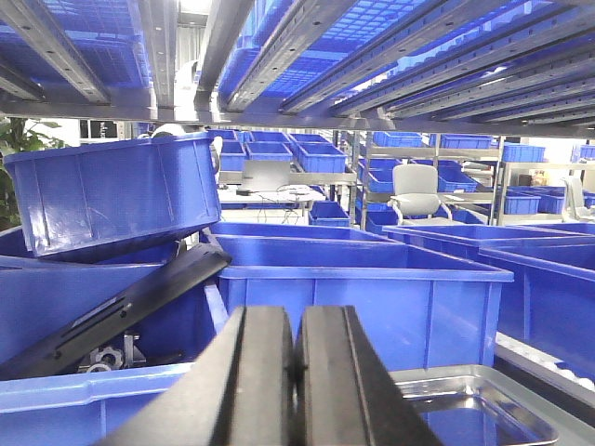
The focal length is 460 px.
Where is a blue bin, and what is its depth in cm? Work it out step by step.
Position in the image: (108, 200)
Edges: (107, 143), (120, 253)
Apparent span = sqrt((120 - 107)^2 + (253 - 143)^2) = 111 px
Real span ≈ 19.9 cm
Distance = focal length * real span / apparent span = 460 * 19.9 / 111 = 82.5 cm
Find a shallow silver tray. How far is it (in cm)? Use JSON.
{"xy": [471, 404], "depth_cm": 64.9}
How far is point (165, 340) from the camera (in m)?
0.763
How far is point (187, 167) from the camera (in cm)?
83.6
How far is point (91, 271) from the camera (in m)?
0.721
